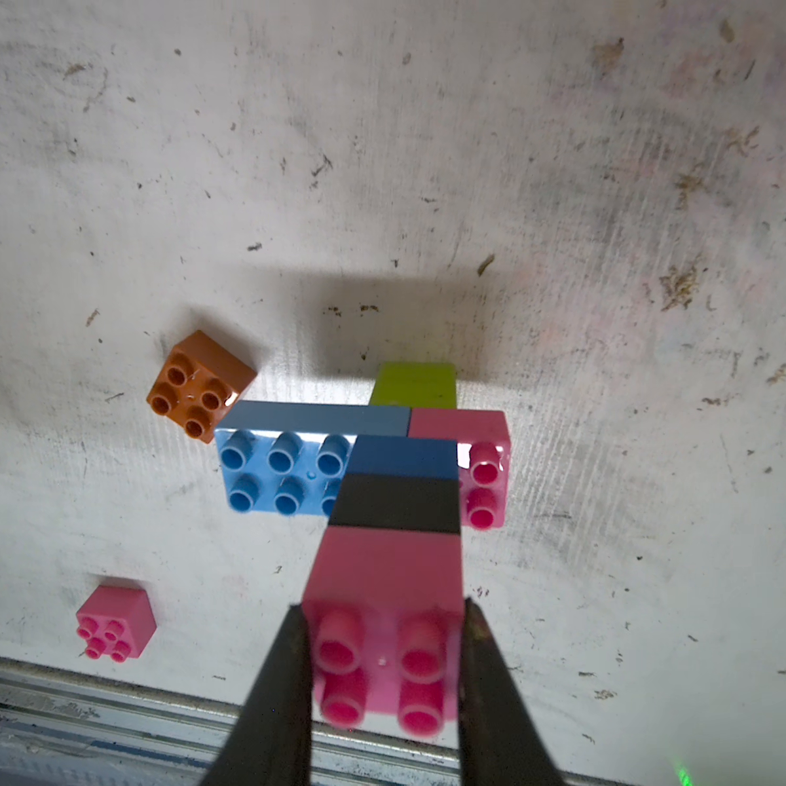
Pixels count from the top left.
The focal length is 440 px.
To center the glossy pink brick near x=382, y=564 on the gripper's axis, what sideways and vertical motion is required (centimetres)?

left by 0.1 cm, up by 1.5 cm

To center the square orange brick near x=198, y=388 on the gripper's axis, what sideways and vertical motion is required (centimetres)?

left by 7.9 cm, up by 0.5 cm

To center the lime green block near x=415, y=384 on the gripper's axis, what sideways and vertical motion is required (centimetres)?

right by 1.1 cm, up by 0.9 cm

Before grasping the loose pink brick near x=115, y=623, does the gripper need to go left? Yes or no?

yes

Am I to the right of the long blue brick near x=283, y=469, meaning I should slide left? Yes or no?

yes

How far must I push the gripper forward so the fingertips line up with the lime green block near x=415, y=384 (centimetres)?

9.3 cm

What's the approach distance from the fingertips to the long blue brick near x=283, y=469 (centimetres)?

5.4 cm

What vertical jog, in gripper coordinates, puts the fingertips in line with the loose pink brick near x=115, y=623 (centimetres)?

down by 13.2 cm

